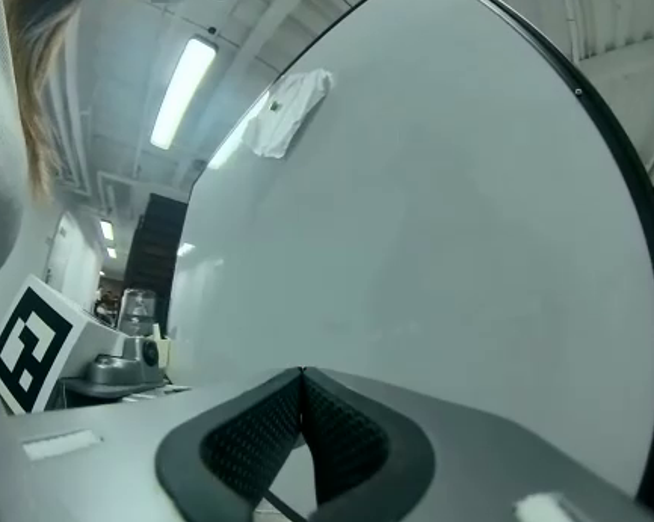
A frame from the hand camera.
[request] In this image, which is closer: the white scrap at (287, 113) or the spot at (429, 391)? Reply in plain English.
[reply] That would be the spot at (429, 391).
[request] Looking at this photo, what's the depth of the spot at (428, 196)? Reply in plain English.
[reply] Looks like 7 inches.
[request] Which sits in front relative to the camera, the spot at (284, 142) or the spot at (186, 177)? Reply in plain English.
[reply] The spot at (284, 142) is nearer.
[request] How far away from the viewer does the spot at (298, 214) sit? Reply in plain English.
[reply] Close to 12 inches.
[request] Checking: how far is the spot at (186, 177) from the white scrap at (287, 113)? Reply in plain English.
[reply] I get 100 inches.
